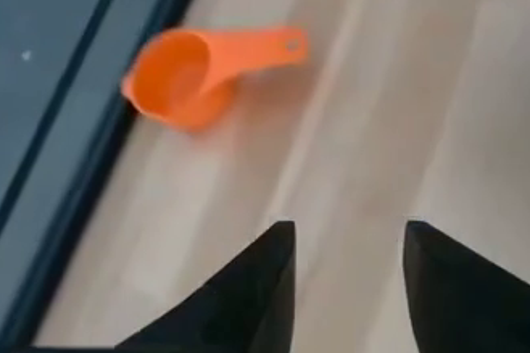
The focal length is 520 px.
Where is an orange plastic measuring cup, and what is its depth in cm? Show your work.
Location: (192, 63)
Opposite edges: (213, 30), (215, 119)
Apparent size = √((215 − 213)² + (119 − 30)²) = 89 px
Physical size ≈ 6.5 cm
Distance from the camera = focal length × physical size ÷ apparent size = 520 × 6.5 ÷ 89 = 38.0 cm
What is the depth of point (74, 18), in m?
1.953
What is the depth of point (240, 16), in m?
0.427
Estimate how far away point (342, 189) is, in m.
0.339
